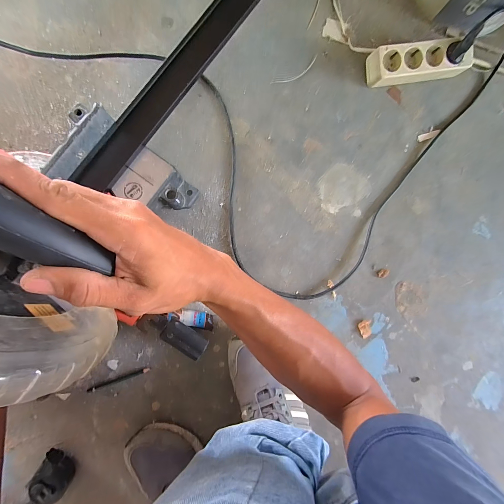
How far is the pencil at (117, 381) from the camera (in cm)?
45.0
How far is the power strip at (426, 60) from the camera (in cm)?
50.1
